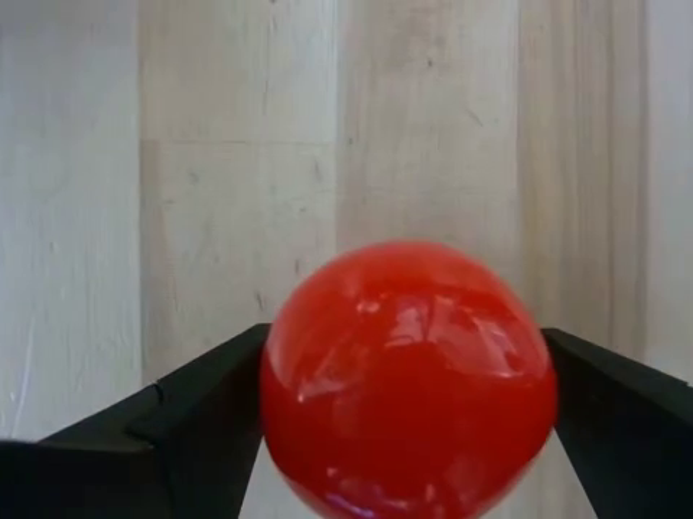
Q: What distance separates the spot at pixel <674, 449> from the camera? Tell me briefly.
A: The camera is 63 mm from the spot at pixel <674, 449>.
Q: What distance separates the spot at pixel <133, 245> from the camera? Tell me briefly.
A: The camera is 110 mm from the spot at pixel <133, 245>.
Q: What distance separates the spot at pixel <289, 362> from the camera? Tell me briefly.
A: The camera is 79 mm from the spot at pixel <289, 362>.
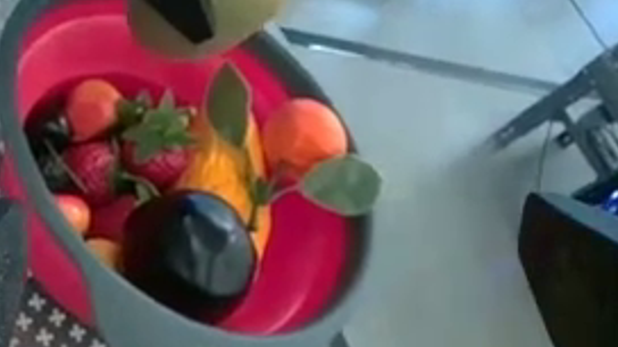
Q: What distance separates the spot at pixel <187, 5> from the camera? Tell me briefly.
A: The camera is 280 mm from the spot at pixel <187, 5>.
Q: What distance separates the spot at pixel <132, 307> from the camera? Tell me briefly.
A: The camera is 253 mm from the spot at pixel <132, 307>.
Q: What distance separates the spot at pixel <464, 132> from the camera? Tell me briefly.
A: The camera is 3019 mm from the spot at pixel <464, 132>.
